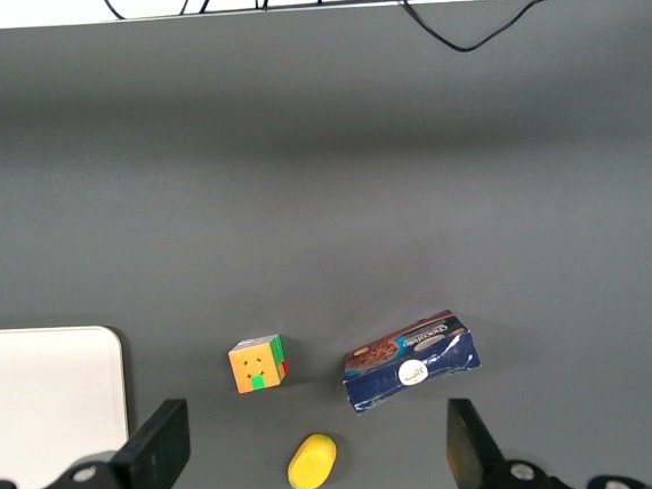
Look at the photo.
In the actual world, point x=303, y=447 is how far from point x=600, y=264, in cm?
Approximately 46.9 cm.
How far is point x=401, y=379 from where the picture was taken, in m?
Somewhere near 0.499 m.
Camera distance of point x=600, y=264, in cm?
Point x=600, y=264 sits about 59.8 cm away.
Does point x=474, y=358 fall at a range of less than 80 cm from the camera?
Yes.
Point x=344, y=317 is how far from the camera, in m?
Looks like 0.622 m.
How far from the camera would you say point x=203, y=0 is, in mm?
Around 620 mm.
